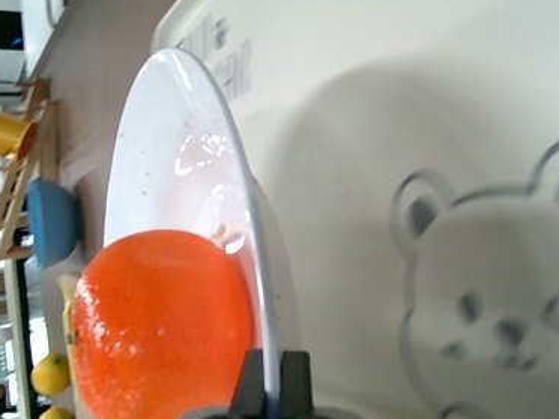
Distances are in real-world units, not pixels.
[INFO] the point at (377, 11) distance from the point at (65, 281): 777 mm.
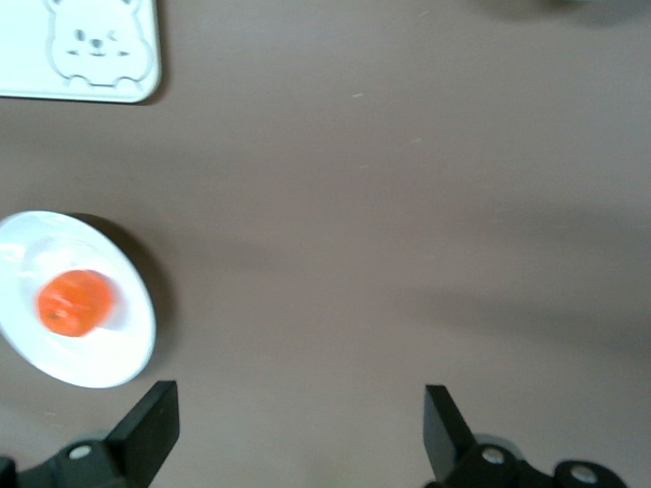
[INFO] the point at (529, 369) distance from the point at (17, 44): 614 mm.
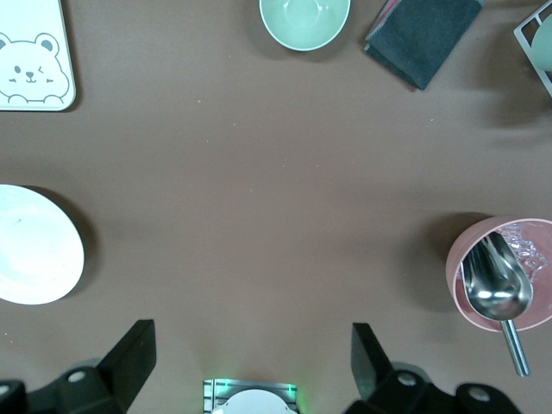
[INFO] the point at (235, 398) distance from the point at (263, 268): 293 mm.
